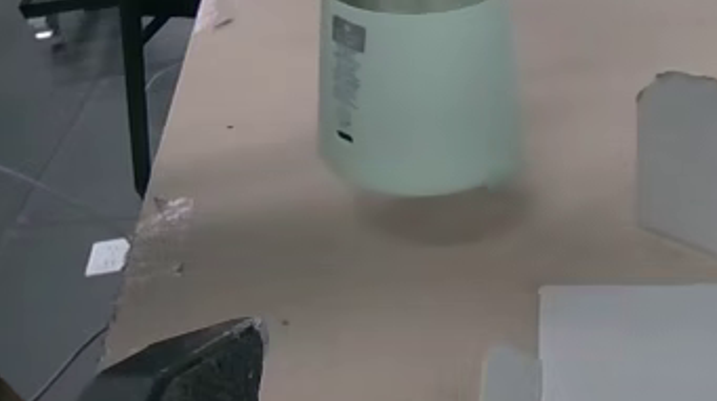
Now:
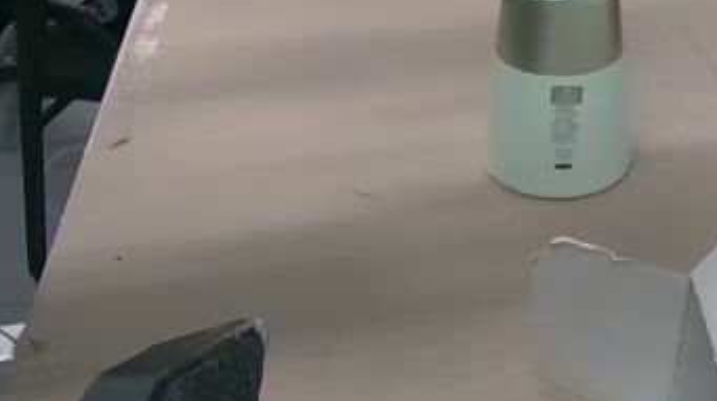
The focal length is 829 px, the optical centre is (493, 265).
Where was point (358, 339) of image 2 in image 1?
[460, 195]
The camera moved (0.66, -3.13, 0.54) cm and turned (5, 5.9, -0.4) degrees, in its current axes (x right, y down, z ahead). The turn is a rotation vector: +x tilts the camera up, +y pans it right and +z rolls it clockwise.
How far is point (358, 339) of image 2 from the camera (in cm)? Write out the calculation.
In image 1: (460, 195)
Lens distortion: small
Corrected for the turn = (460, 195) rotated by (-5, -5.9, 0.4) degrees = (374, 267)
Shift in y = 267 - 339 = -72 px
Pixels from centre = 267 - 265 = 2 px
Depth = (focal length · move down - pixels from centre · move ahead) / shift = (829 · (-3.13) - 2 · 0.54) / (-72) = (-2594.77 - 1.08) / (-72) = -2595.85 / (-72) = 36.1 cm
